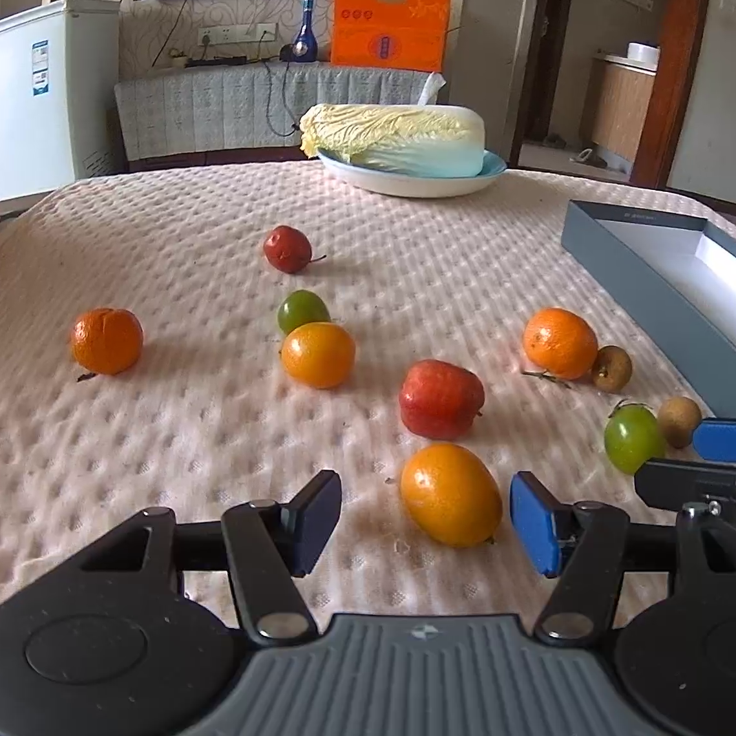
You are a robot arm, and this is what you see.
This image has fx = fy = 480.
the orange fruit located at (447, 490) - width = 0.03 metres
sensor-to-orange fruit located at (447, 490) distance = 0.16 metres
